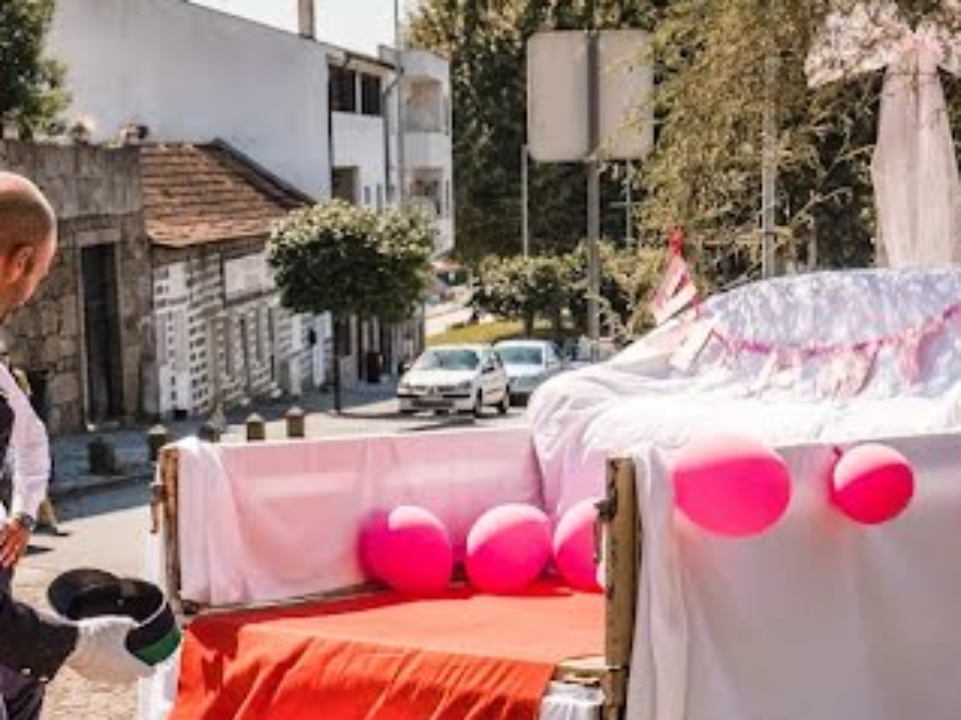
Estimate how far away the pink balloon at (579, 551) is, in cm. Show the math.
Edges: (577, 503), (577, 591)
Real size ≈ 32.8 cm
Size in the image = 591 - 503 = 88 px
Focal length ≈ 1650 px
Distance = focal length · real size / size in the image = 1650 · 32.8 / 88 = 615.0 cm
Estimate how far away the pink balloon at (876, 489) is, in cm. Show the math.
Edges: (828, 484), (915, 484)
Real size ≈ 25.2 cm
Size in the image = 915 - 828 = 87 px
Distance = focal length · real size / size in the image = 1650 · 25.2 / 87 = 477.9 cm
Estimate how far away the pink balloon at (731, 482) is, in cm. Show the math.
Edges: (671, 487), (792, 487)
Real size ≈ 32.7 cm
Size in the image = 792 - 671 = 121 px
Distance = focal length · real size / size in the image = 1650 · 32.7 / 121 = 445.9 cm
